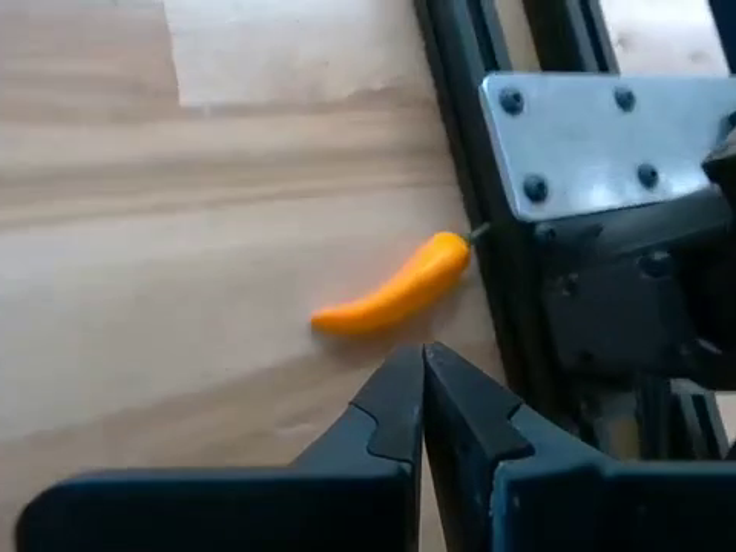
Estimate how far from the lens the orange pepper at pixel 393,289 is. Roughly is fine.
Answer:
approximately 162 millimetres
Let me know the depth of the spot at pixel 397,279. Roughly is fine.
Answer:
approximately 164 millimetres
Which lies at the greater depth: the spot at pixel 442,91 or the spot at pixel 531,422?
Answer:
the spot at pixel 442,91
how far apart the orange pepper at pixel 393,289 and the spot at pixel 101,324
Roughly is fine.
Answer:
approximately 84 millimetres
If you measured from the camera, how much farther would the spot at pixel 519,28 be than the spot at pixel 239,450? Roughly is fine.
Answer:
approximately 54 millimetres
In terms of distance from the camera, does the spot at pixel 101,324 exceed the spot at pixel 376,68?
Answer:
nope
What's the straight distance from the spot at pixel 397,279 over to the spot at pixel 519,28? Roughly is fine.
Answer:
approximately 118 millimetres
